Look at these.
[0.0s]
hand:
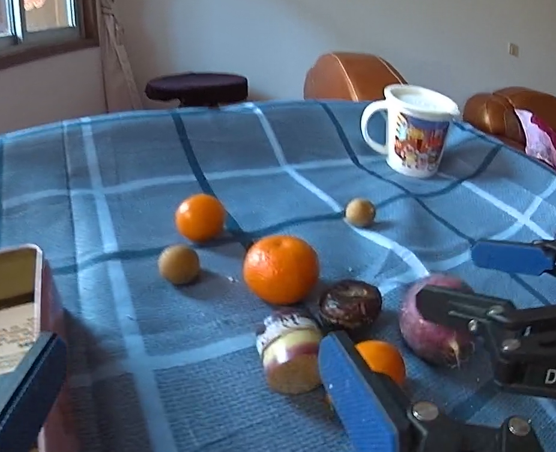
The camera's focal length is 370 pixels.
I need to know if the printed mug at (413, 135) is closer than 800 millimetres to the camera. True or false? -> true
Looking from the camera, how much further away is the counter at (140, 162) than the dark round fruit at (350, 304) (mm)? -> 148 millimetres
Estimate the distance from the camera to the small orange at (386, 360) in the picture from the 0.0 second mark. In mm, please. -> 160 millimetres
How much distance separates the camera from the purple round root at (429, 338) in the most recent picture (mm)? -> 179 millimetres
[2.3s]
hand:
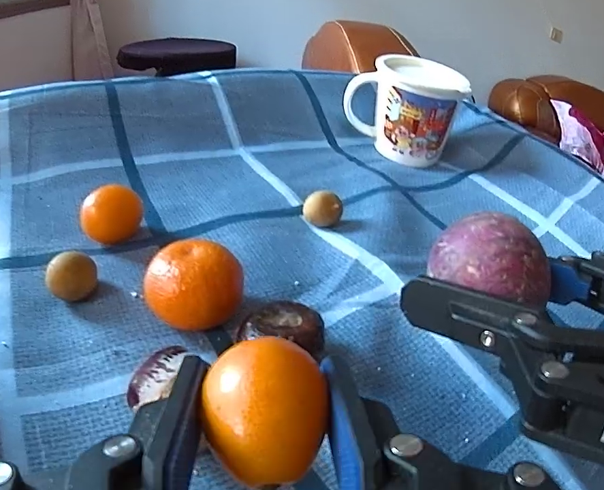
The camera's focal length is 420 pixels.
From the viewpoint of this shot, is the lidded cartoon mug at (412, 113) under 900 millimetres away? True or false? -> true
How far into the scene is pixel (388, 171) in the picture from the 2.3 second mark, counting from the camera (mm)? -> 391 millimetres
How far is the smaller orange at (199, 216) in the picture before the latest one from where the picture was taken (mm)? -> 275 millimetres
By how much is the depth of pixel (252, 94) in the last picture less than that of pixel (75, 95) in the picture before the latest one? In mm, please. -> 1357 millimetres
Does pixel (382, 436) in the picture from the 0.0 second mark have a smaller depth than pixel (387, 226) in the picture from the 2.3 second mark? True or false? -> true
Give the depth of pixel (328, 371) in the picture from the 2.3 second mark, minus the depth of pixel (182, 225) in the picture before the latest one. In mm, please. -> -167 millimetres
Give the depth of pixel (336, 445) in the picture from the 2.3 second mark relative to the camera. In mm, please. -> 91 millimetres
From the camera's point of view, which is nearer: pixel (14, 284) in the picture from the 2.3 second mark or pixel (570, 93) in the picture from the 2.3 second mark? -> pixel (14, 284) in the picture from the 2.3 second mark
